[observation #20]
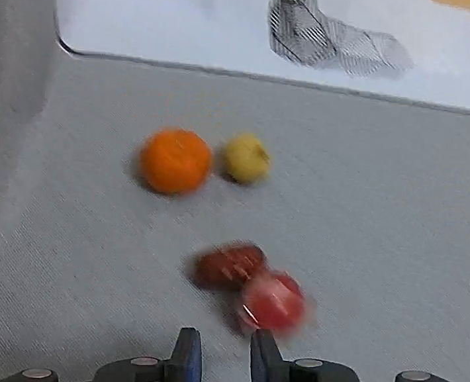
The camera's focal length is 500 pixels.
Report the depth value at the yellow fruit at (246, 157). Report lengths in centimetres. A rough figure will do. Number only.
27
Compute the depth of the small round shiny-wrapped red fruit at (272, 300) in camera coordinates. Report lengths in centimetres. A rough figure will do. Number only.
21
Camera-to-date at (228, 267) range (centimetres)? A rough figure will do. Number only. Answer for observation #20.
22
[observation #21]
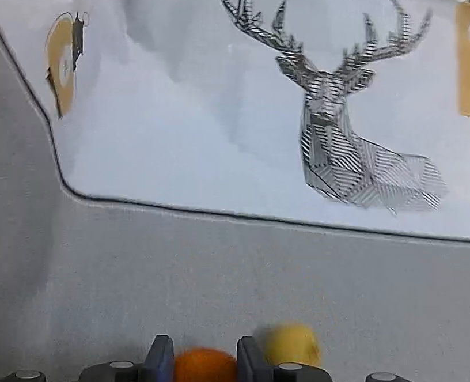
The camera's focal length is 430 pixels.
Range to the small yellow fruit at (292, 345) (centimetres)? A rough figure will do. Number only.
18
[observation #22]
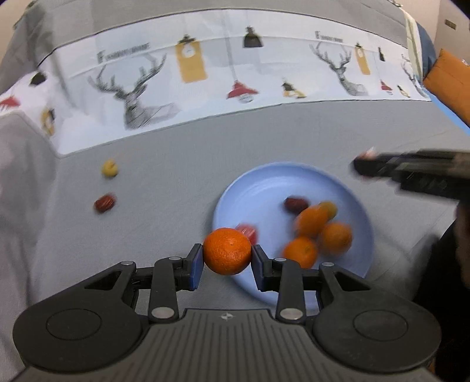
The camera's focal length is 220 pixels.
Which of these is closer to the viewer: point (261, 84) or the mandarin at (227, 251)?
mandarin at (227, 251)
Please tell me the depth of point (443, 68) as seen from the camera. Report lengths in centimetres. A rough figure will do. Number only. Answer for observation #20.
40
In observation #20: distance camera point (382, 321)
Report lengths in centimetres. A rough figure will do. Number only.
24
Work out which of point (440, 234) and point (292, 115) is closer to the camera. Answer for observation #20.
point (440, 234)
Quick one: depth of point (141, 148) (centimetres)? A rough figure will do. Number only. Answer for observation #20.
28
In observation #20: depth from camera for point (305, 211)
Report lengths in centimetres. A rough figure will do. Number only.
28
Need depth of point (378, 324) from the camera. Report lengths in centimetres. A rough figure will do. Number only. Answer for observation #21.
22
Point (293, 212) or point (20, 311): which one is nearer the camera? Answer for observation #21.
point (20, 311)
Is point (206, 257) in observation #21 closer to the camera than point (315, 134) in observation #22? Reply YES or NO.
YES
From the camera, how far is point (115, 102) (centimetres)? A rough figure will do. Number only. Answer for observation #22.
42
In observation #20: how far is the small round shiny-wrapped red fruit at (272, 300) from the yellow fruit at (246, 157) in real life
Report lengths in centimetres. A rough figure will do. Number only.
9
